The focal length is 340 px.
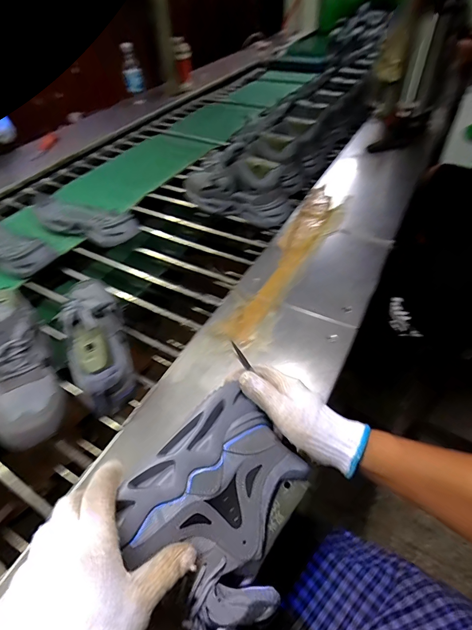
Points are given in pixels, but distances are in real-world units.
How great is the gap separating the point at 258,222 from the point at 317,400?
552 millimetres

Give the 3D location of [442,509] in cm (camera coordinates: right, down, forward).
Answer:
(20.6, 19.4, 33.7)

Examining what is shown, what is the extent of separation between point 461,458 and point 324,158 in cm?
88.7

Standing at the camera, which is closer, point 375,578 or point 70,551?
point 70,551

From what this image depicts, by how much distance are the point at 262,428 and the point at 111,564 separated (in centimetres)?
18.3

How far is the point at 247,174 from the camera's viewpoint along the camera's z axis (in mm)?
767

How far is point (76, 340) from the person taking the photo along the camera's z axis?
0.476 metres

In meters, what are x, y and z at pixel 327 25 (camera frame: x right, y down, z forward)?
(0.577, -1.828, 2.135)

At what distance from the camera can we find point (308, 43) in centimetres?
225.4

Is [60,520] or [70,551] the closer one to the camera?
[70,551]

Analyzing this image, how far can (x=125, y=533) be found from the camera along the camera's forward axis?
291mm

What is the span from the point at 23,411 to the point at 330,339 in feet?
1.540

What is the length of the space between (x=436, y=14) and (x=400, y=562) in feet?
3.626

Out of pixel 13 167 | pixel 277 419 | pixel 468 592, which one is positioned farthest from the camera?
pixel 13 167

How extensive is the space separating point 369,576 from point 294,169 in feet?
2.873

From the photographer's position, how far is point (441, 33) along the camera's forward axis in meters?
0.812

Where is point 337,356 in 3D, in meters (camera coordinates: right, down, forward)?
(0.162, 0.065, 0.538)

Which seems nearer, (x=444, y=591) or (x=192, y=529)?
(x=192, y=529)

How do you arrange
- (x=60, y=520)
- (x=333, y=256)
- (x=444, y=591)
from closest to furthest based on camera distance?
(x=60, y=520), (x=444, y=591), (x=333, y=256)

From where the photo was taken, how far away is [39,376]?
51.8cm

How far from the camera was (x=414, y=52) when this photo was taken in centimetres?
88.8

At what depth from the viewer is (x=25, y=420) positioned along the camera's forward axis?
0.462 m

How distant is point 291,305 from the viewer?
1.993ft
